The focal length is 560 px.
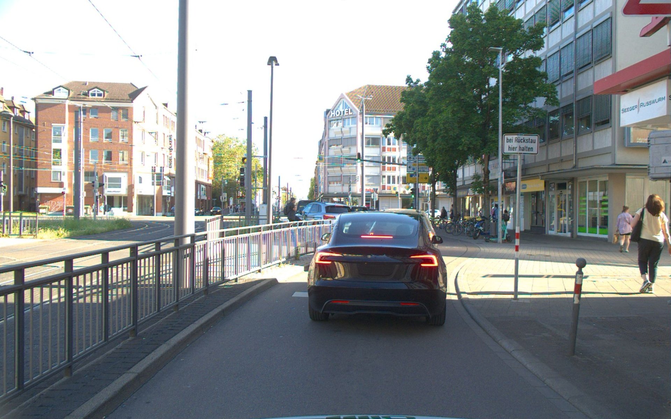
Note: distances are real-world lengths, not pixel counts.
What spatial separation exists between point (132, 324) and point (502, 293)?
660cm

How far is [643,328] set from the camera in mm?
7100

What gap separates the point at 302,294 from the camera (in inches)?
391

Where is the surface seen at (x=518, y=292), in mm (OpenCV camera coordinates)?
(3160, 1460, 10028)

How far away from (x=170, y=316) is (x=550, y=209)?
96.8ft

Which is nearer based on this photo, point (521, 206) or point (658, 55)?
point (658, 55)

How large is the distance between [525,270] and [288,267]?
587 centimetres

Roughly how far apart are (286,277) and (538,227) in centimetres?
2639

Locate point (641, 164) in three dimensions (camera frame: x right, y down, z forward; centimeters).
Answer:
(1266, -167, 2376)

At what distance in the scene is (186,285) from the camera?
25.5 feet

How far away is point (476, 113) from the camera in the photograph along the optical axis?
2950 cm

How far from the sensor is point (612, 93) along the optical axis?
964cm

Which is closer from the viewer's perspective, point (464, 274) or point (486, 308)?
point (486, 308)

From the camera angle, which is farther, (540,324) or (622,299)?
(622,299)

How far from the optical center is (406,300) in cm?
677

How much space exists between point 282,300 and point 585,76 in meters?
24.7

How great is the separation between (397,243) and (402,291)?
560mm

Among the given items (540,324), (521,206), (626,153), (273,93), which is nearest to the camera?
(540,324)

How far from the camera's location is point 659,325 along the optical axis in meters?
7.28

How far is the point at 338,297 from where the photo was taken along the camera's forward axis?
271 inches

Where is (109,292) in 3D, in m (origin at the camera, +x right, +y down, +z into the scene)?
(-2.18, 0.78, 5.31)

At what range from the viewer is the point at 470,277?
40.5 feet

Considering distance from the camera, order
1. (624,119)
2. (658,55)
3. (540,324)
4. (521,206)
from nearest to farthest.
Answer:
(540,324), (658,55), (624,119), (521,206)
